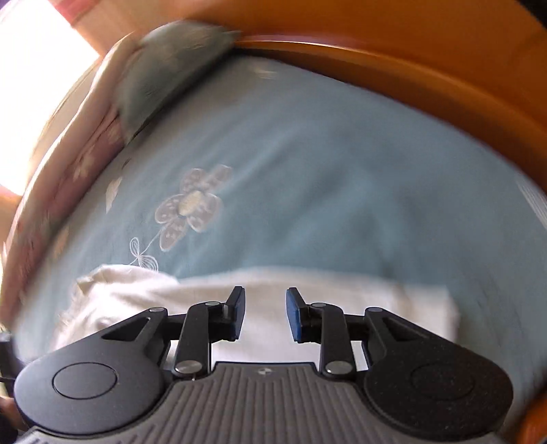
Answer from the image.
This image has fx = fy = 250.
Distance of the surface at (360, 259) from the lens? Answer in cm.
Maybe 20.5 cm.
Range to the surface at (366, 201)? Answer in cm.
About 22.5 cm from the camera.
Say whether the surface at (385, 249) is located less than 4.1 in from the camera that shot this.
no
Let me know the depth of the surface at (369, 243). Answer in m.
0.208 m or so.
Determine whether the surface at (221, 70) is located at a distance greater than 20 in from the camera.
yes
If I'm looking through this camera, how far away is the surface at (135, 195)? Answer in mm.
The camera is 498 mm from the surface at (135, 195).
